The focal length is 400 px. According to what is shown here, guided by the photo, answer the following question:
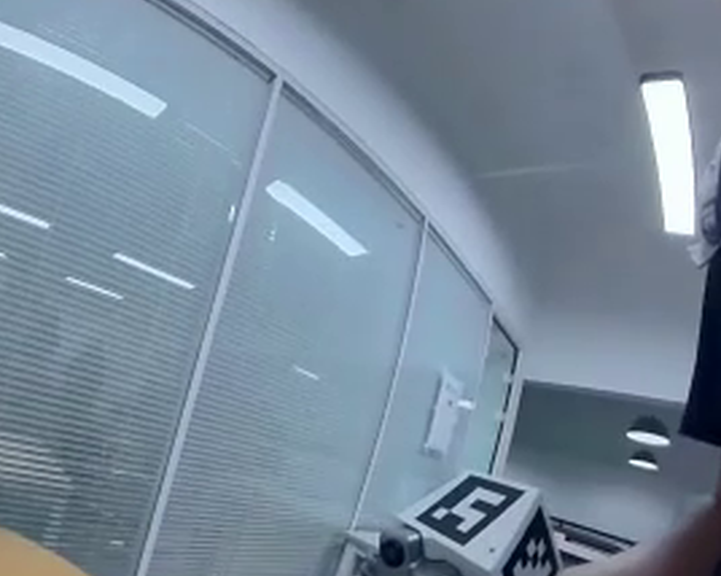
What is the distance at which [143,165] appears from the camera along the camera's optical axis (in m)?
1.091

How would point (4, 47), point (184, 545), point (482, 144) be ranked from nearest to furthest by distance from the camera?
point (4, 47) → point (184, 545) → point (482, 144)

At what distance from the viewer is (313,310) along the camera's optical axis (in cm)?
161.3

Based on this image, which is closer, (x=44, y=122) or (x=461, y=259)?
(x=44, y=122)

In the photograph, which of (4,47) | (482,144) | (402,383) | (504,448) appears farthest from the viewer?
(504,448)

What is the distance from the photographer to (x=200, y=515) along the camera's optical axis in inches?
44.38

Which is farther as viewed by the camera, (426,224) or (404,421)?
(426,224)

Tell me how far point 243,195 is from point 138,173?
1.255 ft

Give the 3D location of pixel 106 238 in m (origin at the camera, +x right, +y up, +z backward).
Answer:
(-0.658, 0.170, -0.973)

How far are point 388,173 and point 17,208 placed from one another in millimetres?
1623

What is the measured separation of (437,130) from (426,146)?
21.2cm

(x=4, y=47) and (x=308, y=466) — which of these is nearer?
(x=4, y=47)

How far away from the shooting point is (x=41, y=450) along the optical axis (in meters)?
0.745

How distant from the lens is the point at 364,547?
1.654 meters

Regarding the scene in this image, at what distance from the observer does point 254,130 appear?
57.22 inches

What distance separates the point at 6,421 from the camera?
68.5 cm

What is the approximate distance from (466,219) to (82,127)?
2372mm

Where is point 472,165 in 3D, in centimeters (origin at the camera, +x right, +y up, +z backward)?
(76.1, 81.5, -298.6)

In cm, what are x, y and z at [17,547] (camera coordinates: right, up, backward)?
(-63.2, -49.6, -47.8)

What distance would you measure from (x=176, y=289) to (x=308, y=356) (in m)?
0.618

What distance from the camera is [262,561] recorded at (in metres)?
1.342

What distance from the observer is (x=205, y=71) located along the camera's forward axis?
1321 millimetres

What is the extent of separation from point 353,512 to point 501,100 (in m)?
2.489
